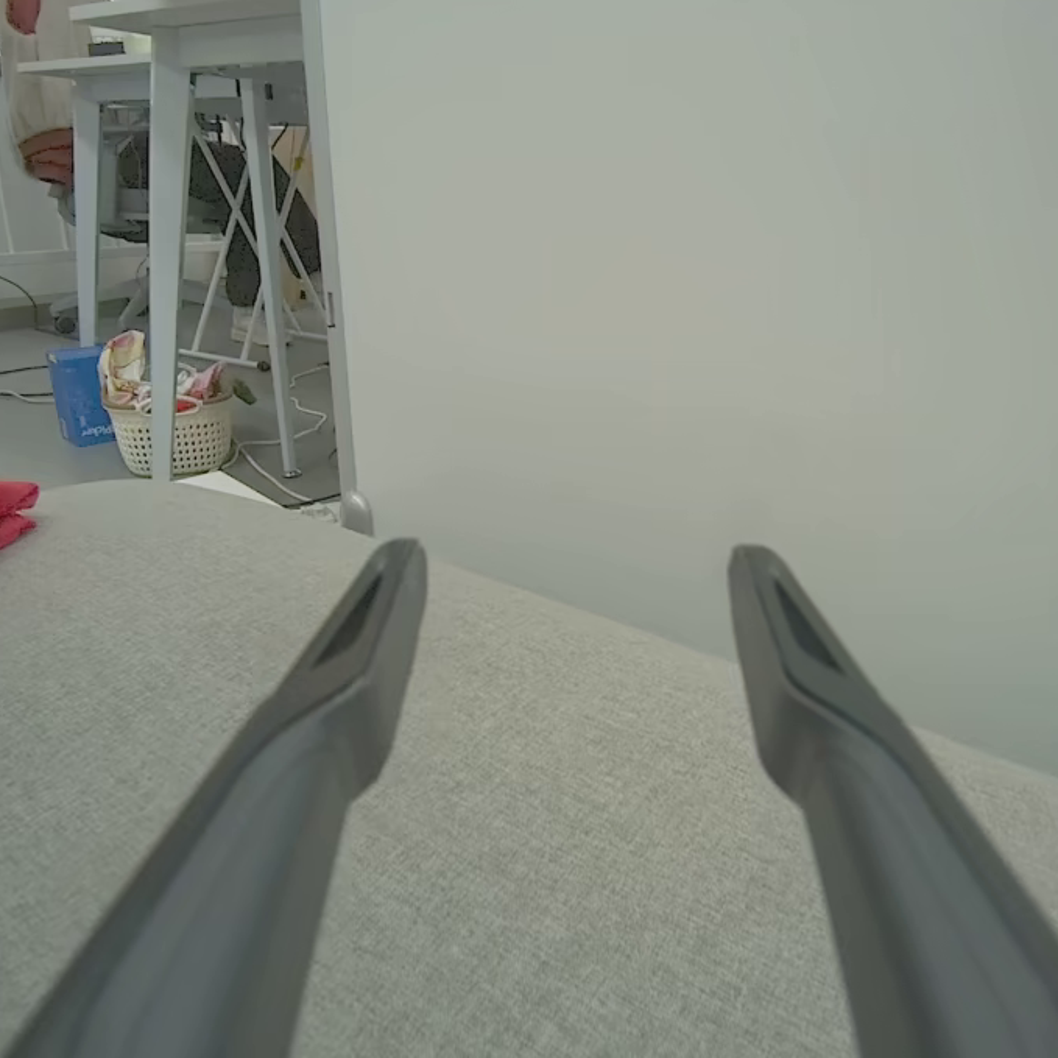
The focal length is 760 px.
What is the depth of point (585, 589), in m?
0.673
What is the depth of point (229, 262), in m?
2.493
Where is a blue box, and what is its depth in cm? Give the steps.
Location: (70, 362)
Edges: (73, 348), (87, 444)
Apparent span = √((87 − 73)² + (444 − 348)²) = 97 px
Actual span ≈ 20.7 cm
Depth = focal length × actual span ÷ apparent span = 760 × 20.7 ÷ 97 = 162.2 cm
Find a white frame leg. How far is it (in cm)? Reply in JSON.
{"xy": [257, 136], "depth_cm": 135.2}
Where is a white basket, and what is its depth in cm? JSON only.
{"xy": [201, 429], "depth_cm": 149.3}
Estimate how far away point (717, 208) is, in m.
0.503
